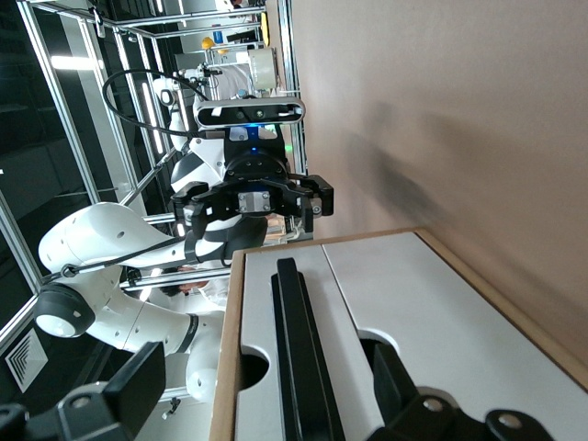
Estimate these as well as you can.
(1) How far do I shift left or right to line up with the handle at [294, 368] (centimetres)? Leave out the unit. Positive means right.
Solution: 1.0
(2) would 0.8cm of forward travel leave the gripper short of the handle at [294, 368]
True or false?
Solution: True.
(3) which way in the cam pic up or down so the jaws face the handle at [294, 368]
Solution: down
